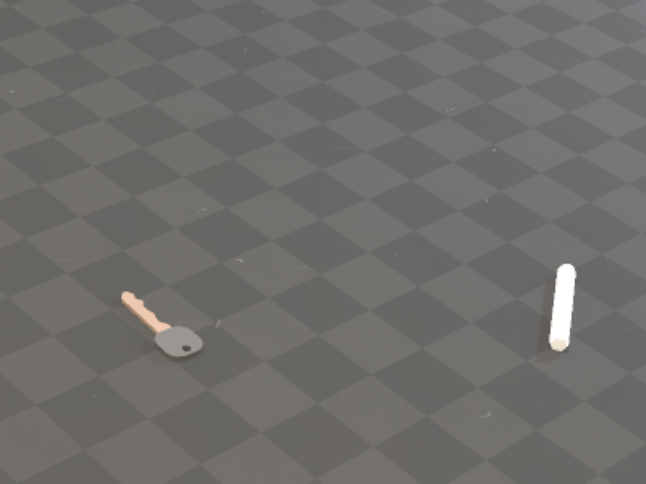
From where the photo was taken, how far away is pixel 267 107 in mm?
853

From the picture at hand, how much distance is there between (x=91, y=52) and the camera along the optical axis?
87.6 centimetres

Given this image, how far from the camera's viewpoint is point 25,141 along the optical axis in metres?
0.791

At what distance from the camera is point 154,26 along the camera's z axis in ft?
2.990

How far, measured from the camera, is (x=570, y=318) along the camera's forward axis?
727mm

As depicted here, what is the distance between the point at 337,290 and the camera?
0.725m

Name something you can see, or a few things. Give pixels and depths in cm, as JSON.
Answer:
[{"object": "key", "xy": [165, 335], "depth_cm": 67.5}]
